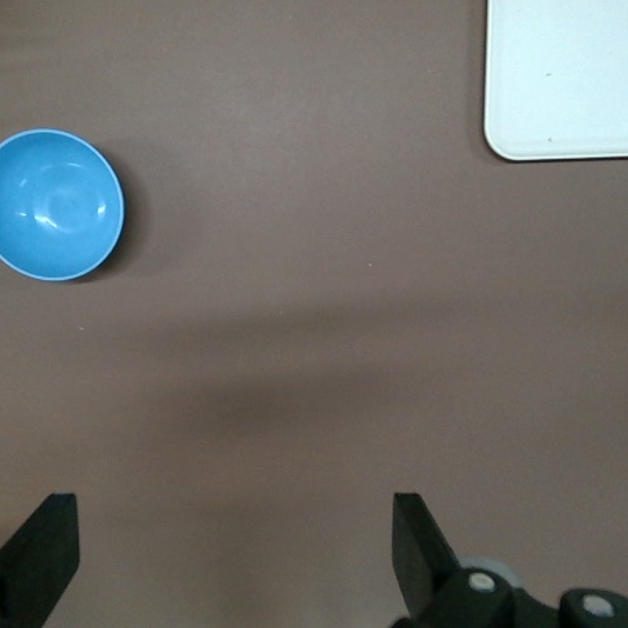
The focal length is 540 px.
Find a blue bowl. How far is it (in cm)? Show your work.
Position in the image: (50, 210)
Opposite edges: (49, 130), (49, 279)
Size in pixels = 279 - 130 = 149 px
Actual size: about 13.4 cm
Depth = focal length * actual size / size in pixels = 540 * 13.4 / 149 = 48.6 cm
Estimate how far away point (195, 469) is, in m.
0.576
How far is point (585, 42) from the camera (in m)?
0.499
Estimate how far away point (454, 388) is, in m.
0.559
